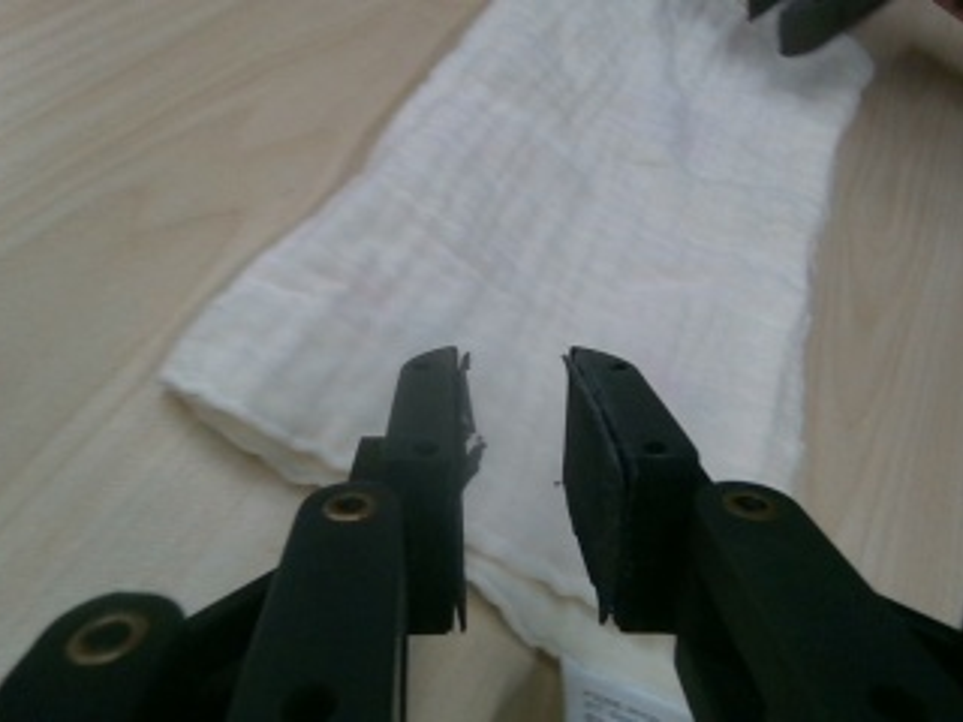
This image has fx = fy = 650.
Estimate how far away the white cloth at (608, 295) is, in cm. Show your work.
Physical size ≈ 13.7 cm
Opposite edges: (367, 163), (802, 402)
Size in pixels = √((802 - 367)² + (402 - 163)²) = 496 px
Distance = focal length · physical size / size in pixels = 650 · 13.7 / 496 = 18.0 cm
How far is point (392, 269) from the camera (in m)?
0.16
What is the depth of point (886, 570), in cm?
16.1
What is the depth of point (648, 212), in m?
0.20
